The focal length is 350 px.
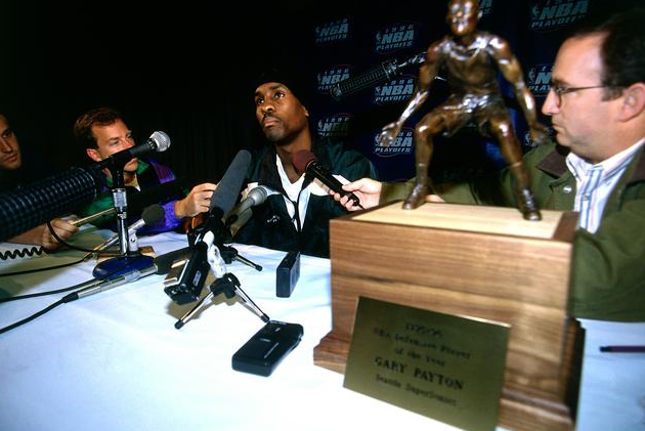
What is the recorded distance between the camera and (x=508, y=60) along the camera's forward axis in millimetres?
534

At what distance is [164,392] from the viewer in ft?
1.79

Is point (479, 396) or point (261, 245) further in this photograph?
point (261, 245)

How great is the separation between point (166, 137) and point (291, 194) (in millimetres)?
781

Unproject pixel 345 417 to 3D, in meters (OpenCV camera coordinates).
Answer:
(0.03, 0.28, 0.49)

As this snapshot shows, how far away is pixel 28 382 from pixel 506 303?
2.52 feet

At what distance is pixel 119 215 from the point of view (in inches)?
40.4

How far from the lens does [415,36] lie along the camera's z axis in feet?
6.56

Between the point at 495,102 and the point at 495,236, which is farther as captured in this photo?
the point at 495,102

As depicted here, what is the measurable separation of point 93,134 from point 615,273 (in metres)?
2.06

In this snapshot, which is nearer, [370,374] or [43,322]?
[370,374]

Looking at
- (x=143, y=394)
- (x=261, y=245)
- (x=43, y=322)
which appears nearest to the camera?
(x=143, y=394)

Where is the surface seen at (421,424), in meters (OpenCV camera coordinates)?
(0.13, 0.28, 0.47)

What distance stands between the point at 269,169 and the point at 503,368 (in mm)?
1518

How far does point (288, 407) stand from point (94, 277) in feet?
2.70

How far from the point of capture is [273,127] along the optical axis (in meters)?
1.63

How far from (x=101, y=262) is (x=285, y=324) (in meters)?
0.70

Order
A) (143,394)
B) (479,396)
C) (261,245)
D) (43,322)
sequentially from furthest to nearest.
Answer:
(261,245) > (43,322) > (143,394) > (479,396)

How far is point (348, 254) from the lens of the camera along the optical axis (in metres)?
0.57

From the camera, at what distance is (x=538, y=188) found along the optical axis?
114 centimetres

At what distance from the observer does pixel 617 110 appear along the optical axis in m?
0.92

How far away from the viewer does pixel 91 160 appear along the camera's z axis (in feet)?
6.54

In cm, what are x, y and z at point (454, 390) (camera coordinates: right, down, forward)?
(18, 24, 47)
